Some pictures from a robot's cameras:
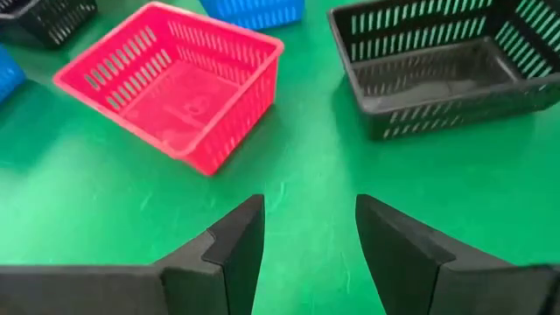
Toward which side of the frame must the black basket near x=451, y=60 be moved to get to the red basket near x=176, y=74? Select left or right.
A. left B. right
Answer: A
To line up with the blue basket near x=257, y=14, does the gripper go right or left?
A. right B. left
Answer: B
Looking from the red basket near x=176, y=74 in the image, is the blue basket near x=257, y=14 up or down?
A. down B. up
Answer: B
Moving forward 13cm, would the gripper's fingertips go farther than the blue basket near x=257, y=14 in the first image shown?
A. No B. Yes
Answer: A
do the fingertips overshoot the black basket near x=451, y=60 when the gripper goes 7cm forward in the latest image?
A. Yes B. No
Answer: B
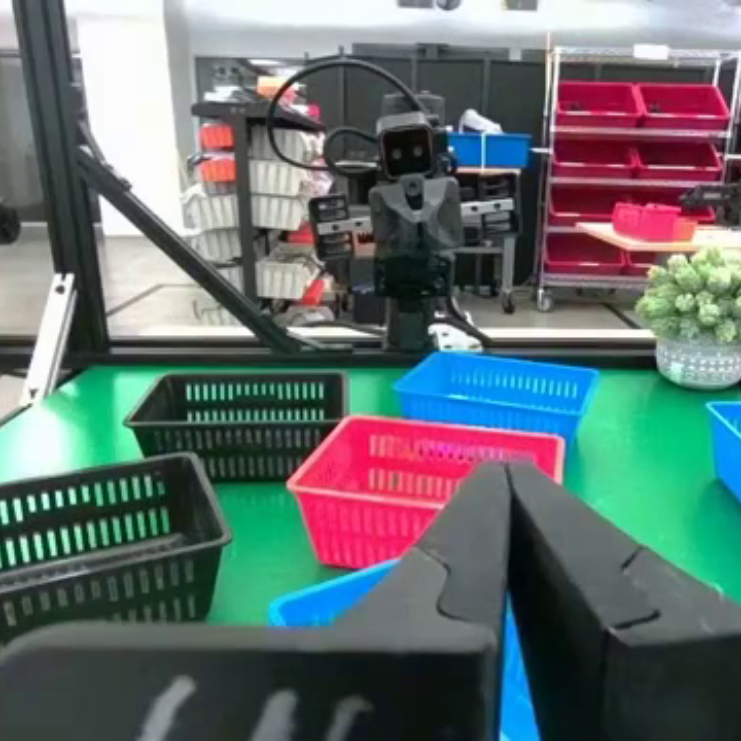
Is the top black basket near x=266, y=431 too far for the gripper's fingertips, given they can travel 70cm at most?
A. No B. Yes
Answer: A
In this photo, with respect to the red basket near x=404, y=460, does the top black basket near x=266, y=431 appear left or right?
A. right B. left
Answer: B
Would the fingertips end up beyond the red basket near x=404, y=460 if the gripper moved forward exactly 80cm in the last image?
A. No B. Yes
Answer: B
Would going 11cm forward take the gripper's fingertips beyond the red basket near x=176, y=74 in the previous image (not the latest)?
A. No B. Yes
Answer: A
